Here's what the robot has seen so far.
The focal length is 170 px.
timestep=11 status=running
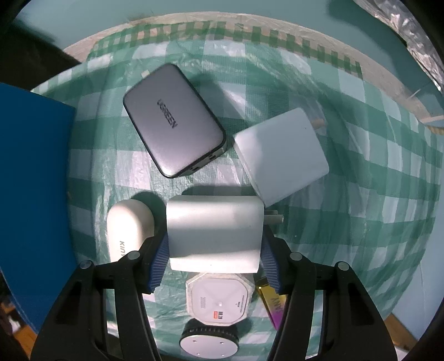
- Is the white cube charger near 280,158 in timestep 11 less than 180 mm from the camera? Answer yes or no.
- Yes
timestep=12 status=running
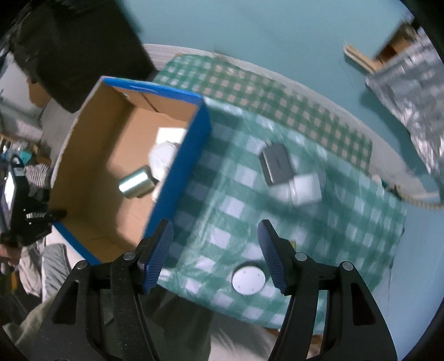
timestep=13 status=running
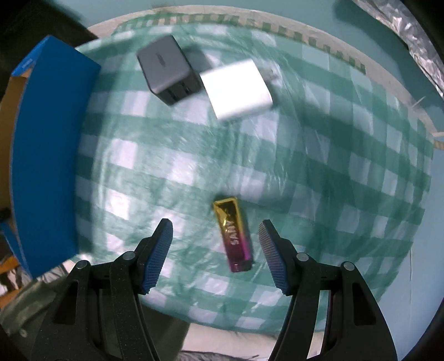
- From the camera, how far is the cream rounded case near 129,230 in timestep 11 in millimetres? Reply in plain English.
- About 101 mm.
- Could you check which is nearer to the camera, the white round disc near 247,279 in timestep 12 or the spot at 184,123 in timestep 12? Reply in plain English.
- It's the white round disc near 247,279 in timestep 12.
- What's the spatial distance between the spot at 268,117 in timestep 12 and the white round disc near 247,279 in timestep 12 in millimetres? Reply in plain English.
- About 585 mm apart.
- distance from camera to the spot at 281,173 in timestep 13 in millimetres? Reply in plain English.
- 149 mm, roughly.
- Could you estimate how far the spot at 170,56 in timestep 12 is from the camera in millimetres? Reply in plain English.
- It's about 776 mm away.
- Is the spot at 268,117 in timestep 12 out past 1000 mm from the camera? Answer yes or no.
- No
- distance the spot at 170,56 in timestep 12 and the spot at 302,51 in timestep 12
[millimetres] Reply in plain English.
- Around 720 mm.
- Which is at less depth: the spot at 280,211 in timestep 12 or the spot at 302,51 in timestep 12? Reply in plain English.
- The spot at 280,211 in timestep 12 is nearer the lens.
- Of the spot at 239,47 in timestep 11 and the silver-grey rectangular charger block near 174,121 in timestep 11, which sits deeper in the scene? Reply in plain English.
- The farther one is the spot at 239,47 in timestep 11.
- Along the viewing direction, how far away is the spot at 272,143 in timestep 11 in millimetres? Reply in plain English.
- Depth: 90 mm.
